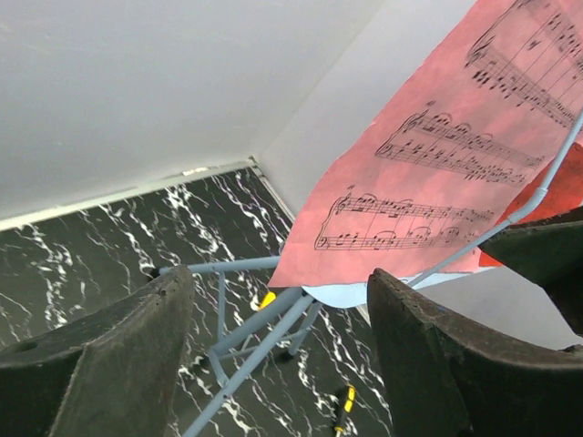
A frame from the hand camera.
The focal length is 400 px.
- which one closer to camera, the point at column 393, row 267 or the point at column 87, row 298?
a) the point at column 87, row 298
b) the point at column 393, row 267
- b
- which one closer to camera, the point at column 182, row 99 or the point at column 439, row 199?
a) the point at column 439, row 199
b) the point at column 182, row 99
- a
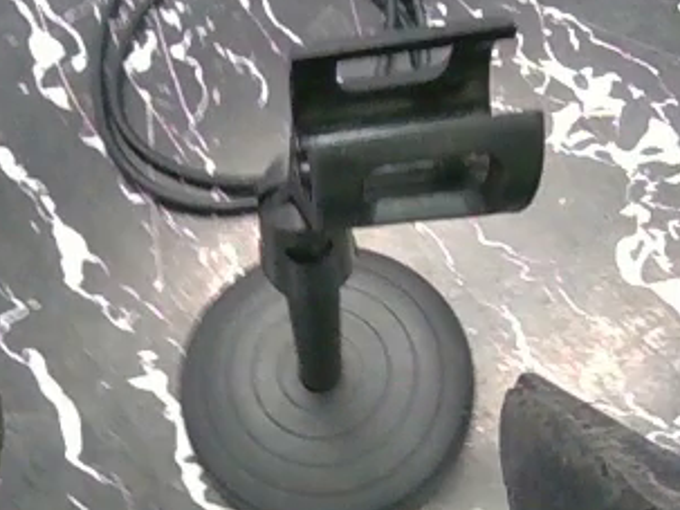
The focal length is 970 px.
- which one closer to camera, the point at column 573, row 131 or the point at column 400, row 203?
a) the point at column 400, row 203
b) the point at column 573, row 131
- a
